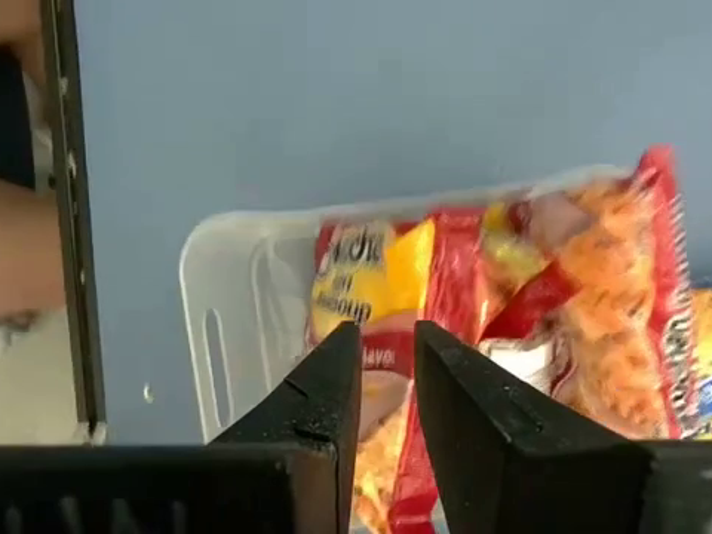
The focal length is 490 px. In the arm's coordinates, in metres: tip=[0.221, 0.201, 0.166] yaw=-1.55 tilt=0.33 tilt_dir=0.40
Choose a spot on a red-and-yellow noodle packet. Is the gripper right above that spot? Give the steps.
Red-and-yellow noodle packet: pixel (602, 224)
Going straight down, the gripper lands at: (401, 313)
Error right in the image ≈ 0.074 m
Error up in the image ≈ 0.030 m
Image right, in the arm's axes = (cos(yaw), sin(yaw)) = (cos(-1.55), sin(-1.55)) = (0.021, -1.000)
Image up, in the arm's axes = (-sin(yaw), cos(yaw)) = (1.000, 0.021)
Move = error right × image right + error up × image up = 0.074 × (0.021, -1.000) + 0.030 × (1.000, 0.021) = (0.032, -0.073) m
Target = tip + move = (0.221, 0.201) + (0.032, -0.073) = (0.253, 0.128) m
Length of the move = √(0.032² + (-0.073)²) = 0.080 m
Lined up (within 0.02 m)? 0.080 ≥ 0.02, so no
